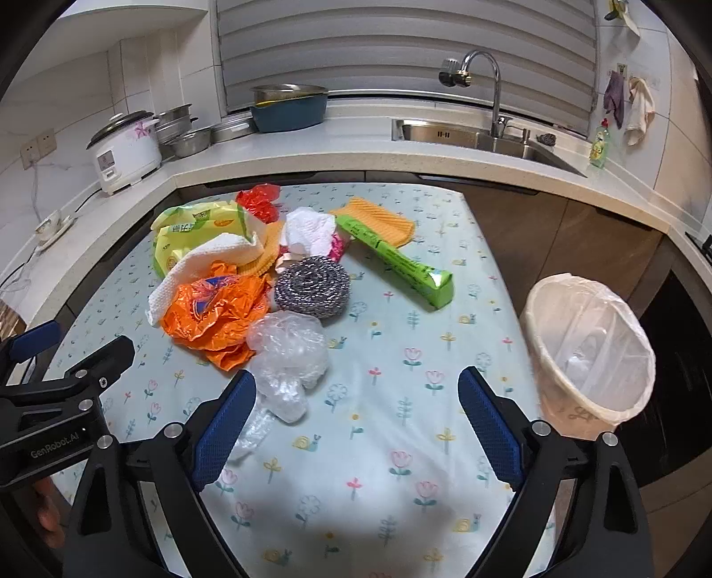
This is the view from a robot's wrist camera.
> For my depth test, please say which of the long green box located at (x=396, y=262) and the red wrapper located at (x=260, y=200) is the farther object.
the red wrapper
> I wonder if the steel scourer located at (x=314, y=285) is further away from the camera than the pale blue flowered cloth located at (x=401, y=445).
yes
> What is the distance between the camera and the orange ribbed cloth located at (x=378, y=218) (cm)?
roughly 39.2 centimeters
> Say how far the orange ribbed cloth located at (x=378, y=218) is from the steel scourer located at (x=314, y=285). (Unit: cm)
roughly 18.5 centimeters
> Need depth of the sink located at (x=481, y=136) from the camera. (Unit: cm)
roughly 81.5 centimeters
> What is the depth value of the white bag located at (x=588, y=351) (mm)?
roughly 364 millimeters
